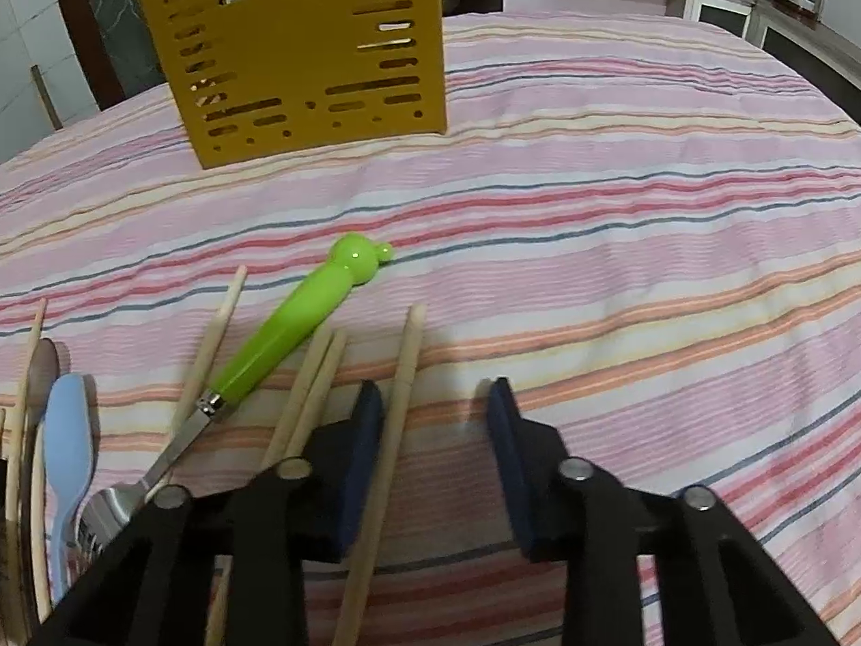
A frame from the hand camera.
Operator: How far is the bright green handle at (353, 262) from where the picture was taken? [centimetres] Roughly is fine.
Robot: 15 centimetres
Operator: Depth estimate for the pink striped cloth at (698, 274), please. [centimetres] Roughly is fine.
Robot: 15 centimetres
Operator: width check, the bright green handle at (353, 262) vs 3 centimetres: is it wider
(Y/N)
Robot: N
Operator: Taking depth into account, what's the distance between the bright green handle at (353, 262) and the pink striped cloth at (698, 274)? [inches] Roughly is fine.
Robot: 5 inches
